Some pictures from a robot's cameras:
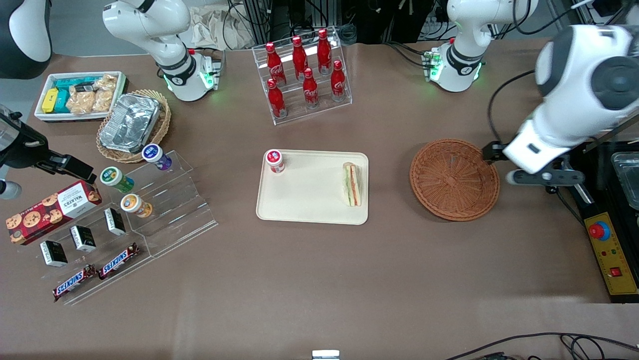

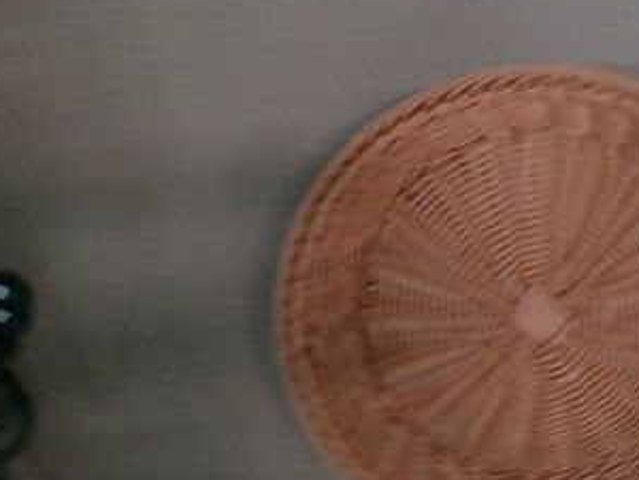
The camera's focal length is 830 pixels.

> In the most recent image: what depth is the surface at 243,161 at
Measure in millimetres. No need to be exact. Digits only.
516
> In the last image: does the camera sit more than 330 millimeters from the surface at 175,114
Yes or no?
yes
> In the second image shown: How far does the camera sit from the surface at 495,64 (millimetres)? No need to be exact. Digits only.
459
